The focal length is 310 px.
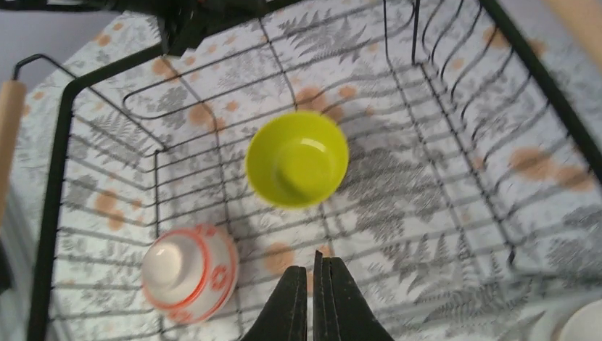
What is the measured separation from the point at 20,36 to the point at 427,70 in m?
0.737

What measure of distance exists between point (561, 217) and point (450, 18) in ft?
0.962

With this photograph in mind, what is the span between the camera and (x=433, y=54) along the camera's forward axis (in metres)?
0.421

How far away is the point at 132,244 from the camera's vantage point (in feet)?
1.415

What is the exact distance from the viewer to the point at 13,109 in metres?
0.290

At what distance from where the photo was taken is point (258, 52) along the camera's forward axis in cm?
50.2

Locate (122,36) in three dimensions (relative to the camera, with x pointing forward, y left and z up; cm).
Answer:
(61.2, 35.4, 26.4)

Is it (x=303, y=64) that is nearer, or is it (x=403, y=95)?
(x=403, y=95)

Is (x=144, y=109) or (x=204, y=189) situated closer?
(x=204, y=189)

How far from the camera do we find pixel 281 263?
37.0 cm

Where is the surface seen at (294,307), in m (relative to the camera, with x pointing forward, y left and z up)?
(0.063, 0.001, -0.028)

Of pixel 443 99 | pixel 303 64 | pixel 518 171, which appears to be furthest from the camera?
pixel 303 64

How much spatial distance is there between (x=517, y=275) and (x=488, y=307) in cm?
4.3

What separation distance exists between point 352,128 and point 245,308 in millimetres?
259

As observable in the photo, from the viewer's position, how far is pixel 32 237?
481 mm

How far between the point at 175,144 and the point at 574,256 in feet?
1.664

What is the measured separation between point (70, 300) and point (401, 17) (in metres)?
0.616

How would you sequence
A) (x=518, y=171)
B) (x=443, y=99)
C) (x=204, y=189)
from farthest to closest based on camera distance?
1. (x=204, y=189)
2. (x=443, y=99)
3. (x=518, y=171)

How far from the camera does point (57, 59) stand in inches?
25.21

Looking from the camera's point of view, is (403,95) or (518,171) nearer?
(518,171)

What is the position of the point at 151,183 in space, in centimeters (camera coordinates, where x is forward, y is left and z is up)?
(46.1, 22.2, -1.9)

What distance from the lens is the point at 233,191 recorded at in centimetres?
42.2

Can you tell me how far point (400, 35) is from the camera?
1.465 ft
